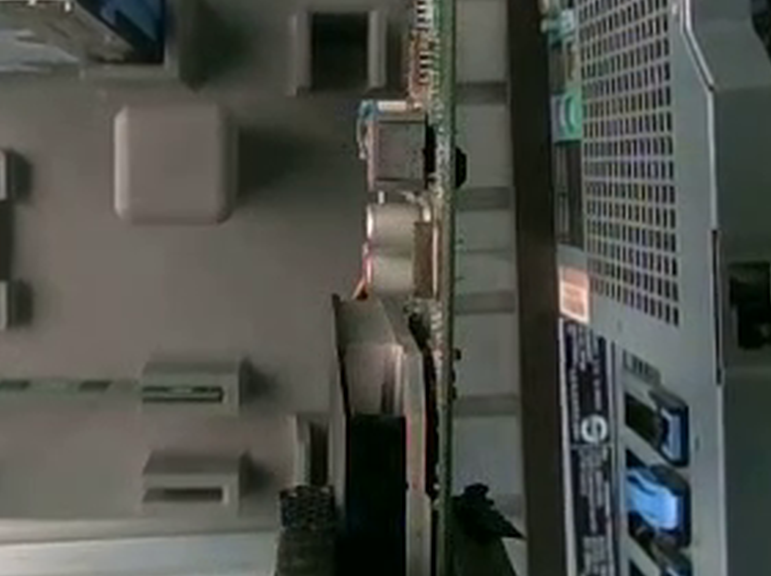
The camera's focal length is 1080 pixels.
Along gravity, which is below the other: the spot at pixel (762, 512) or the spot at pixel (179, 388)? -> the spot at pixel (179, 388)
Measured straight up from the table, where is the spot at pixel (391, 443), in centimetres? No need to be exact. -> ~27 centimetres
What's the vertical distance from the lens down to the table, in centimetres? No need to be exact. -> ~41 centimetres
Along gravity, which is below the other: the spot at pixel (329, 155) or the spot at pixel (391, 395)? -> the spot at pixel (329, 155)
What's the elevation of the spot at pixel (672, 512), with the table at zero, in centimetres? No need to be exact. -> ~14 centimetres
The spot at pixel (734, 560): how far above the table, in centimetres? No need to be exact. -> ~17 centimetres
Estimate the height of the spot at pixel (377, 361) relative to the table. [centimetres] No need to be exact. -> ~27 centimetres
